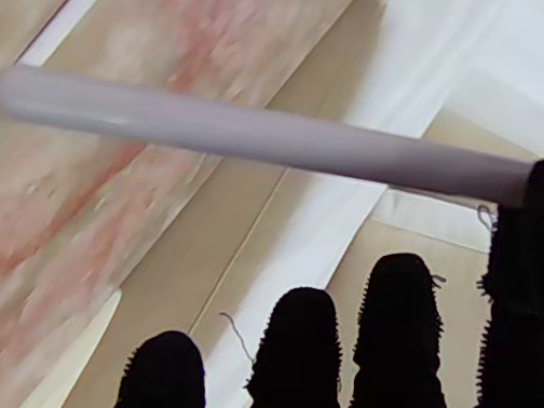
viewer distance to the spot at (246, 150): 12.0 centimeters
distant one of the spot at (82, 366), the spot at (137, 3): the spot at (82, 366)
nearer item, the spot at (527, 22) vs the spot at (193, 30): the spot at (193, 30)
